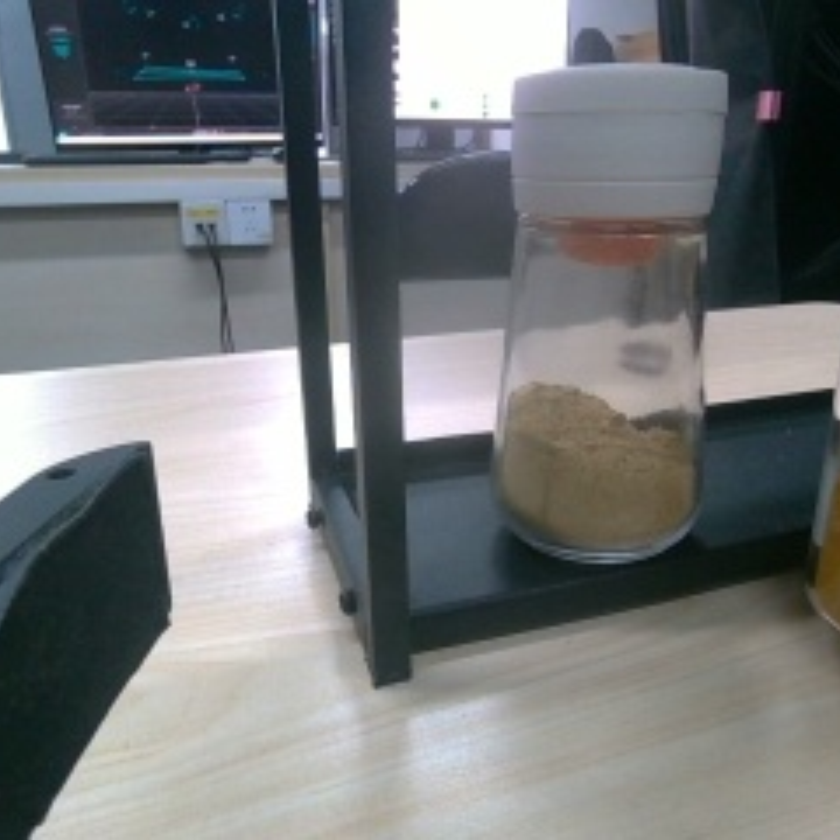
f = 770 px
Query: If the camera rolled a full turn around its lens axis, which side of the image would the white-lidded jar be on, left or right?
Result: right
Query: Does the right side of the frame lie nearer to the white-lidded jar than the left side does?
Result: yes
